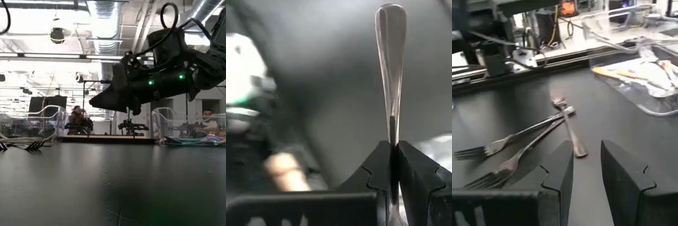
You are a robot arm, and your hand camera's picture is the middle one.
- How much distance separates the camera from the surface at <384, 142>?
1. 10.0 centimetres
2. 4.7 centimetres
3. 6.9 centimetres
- 1.
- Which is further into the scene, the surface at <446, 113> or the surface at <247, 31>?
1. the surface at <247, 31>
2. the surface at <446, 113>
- 2.
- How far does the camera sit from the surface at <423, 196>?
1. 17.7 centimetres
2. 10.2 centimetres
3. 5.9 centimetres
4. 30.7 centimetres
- 3.
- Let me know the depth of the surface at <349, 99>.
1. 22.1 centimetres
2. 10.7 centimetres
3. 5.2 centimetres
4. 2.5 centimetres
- 1.
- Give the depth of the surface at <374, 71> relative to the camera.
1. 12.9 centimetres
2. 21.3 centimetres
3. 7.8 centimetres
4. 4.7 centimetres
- 2.
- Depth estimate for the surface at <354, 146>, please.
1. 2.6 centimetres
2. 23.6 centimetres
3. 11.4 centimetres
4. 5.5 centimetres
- 2.
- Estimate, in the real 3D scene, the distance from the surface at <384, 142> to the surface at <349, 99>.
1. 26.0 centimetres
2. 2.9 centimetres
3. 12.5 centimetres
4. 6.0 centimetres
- 3.
